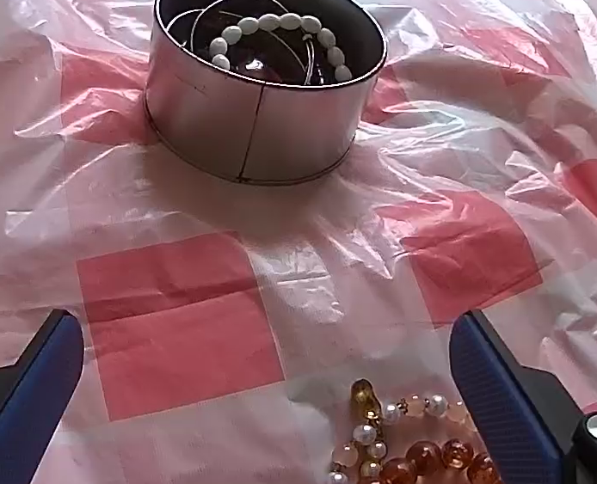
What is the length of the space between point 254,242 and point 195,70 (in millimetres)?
65

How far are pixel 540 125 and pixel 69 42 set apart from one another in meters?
0.242

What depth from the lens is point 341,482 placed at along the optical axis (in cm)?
15.6

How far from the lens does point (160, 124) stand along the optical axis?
0.676 feet

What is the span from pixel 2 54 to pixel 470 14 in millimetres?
278

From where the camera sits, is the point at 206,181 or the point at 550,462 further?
the point at 206,181

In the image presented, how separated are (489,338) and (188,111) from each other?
5.43 inches

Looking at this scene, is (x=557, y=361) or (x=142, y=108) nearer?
(x=557, y=361)

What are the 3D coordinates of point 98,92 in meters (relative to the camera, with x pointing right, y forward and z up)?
(-0.085, 0.207, 0.062)

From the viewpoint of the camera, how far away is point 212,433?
0.513 feet

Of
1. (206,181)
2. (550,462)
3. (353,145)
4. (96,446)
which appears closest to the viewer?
(550,462)

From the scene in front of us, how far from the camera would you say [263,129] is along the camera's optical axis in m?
0.191

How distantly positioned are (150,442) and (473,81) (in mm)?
232

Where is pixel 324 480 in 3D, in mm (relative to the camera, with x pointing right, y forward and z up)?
(9, 158, -76)

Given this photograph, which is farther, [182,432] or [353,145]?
[353,145]

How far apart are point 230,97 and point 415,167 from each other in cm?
9.3

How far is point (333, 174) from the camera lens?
0.222 metres

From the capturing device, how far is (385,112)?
25.2 centimetres

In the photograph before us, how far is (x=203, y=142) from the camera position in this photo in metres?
0.200

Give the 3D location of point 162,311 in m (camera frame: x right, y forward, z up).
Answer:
(-0.044, 0.169, -0.023)

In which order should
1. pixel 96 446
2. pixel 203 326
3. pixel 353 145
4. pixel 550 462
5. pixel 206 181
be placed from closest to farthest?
1. pixel 550 462
2. pixel 96 446
3. pixel 203 326
4. pixel 206 181
5. pixel 353 145

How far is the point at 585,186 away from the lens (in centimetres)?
24.6

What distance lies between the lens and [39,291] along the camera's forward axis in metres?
0.161
